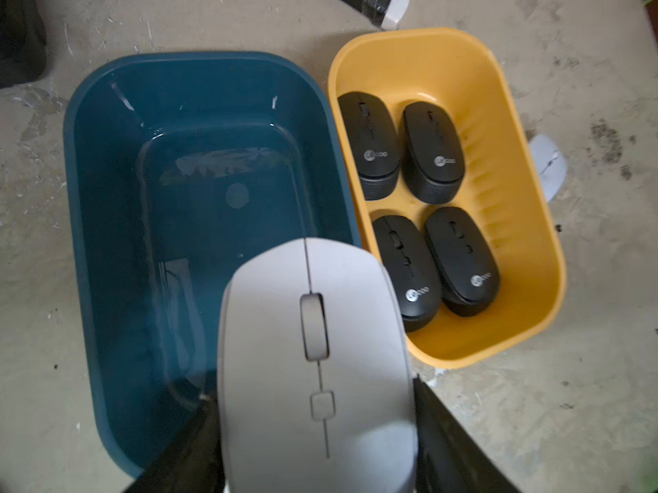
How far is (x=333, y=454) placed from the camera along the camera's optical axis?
0.08m

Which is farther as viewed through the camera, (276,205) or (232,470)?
(276,205)

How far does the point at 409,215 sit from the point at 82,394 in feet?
0.97

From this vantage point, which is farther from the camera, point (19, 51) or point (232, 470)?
point (19, 51)

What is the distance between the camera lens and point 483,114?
26.3 centimetres

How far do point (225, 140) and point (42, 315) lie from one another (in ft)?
0.60

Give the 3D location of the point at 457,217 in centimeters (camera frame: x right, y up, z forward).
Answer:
(12.1, 2.6, 26.3)

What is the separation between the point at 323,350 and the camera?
0.08 metres

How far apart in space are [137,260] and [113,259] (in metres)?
0.03

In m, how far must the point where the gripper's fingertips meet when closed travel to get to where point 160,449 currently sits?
0.13

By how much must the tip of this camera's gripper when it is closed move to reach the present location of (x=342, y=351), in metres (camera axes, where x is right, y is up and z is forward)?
(0.005, 0.021, -0.016)

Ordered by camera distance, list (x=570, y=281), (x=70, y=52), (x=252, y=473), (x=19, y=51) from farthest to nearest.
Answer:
(x=570, y=281) > (x=70, y=52) > (x=19, y=51) > (x=252, y=473)

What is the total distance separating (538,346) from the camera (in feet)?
0.97

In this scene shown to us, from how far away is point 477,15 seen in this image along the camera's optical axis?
33.3 cm

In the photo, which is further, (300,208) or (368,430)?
(300,208)

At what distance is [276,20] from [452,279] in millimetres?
287

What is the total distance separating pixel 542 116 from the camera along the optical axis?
13.26 inches

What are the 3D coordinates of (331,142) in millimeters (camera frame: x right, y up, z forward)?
(1, 70, 197)

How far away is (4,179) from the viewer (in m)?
0.20

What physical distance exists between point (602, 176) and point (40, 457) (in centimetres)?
60.3

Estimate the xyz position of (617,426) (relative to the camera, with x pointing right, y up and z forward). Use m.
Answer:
(0.316, -0.184, 0.309)

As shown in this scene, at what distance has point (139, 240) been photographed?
0.678ft

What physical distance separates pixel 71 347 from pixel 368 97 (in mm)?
306

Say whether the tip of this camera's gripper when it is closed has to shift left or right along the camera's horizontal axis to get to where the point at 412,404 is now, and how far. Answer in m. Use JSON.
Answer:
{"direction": "right", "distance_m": 0.026}

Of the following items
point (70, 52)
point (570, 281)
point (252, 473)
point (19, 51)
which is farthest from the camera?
point (570, 281)

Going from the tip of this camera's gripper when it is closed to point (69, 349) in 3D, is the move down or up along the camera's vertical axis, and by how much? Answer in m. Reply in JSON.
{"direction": "down", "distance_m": 0.021}

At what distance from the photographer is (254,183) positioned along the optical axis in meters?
0.24
